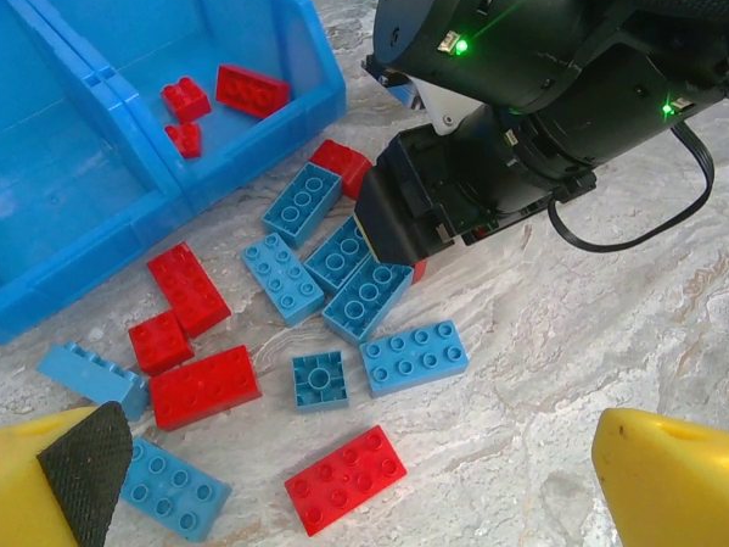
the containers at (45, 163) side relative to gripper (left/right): Left.
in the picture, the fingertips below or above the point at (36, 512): Above.
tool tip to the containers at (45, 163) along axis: 33.8 centimeters.
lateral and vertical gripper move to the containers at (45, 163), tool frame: 27.2 centimeters left and 3.5 centimeters down.
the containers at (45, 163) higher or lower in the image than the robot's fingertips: Higher.
